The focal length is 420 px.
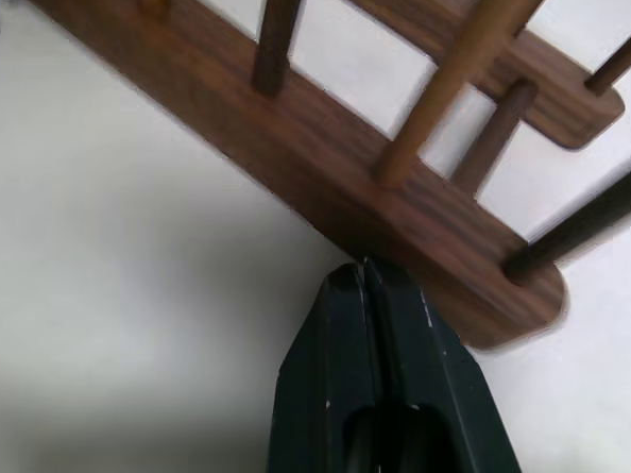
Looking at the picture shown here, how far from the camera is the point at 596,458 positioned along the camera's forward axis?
9.5 cm

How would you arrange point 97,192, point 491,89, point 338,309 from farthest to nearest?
point 491,89 > point 97,192 > point 338,309

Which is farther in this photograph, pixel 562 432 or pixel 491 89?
pixel 491 89

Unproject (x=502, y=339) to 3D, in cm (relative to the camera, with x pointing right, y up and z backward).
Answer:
(4.2, -2.3, -9.4)

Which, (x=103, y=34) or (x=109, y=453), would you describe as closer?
(x=109, y=453)

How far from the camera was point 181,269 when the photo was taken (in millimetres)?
94

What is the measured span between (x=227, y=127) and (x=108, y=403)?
0.216 ft

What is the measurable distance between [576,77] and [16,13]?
0.181 meters

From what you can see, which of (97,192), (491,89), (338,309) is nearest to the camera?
(338,309)

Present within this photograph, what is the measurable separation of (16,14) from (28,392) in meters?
0.105

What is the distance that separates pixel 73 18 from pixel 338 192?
9.0 cm

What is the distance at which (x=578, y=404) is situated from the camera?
10.1 centimetres

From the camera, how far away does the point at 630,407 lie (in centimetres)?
10.3

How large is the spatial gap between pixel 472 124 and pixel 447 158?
0.022m

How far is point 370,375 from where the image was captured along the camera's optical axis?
0.060 metres

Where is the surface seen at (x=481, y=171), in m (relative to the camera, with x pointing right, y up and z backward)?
(0.048, 0.019, -0.121)

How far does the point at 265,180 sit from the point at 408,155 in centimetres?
3.9

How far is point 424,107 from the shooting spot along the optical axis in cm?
7.6

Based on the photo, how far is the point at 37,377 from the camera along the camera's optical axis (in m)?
0.077

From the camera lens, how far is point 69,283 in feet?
0.286

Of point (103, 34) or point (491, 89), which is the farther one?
point (491, 89)

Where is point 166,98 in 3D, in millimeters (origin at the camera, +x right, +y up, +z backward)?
(-39, 37, -111)

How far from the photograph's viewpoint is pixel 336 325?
6.6cm
